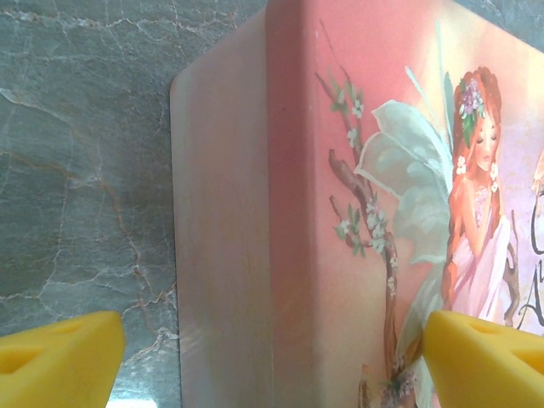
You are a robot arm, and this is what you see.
1. ok so the point at <68, 108> and the point at <167, 383>, which one is further away from the camera in this shot
the point at <167, 383>
2. What distance is the point at <104, 82> from the camera at? A rough figure will do.
~0.12 meters
3. Less than 0.2 meters from the camera: is that where the point at <274, 349> is? Yes or no?
yes
4. Give me the depth of the point at <211, 109>. A rough figure will do.
~0.10 meters
5. Estimate how far from the lens the point at <87, 84> is. A rough figure will do.
~0.11 meters
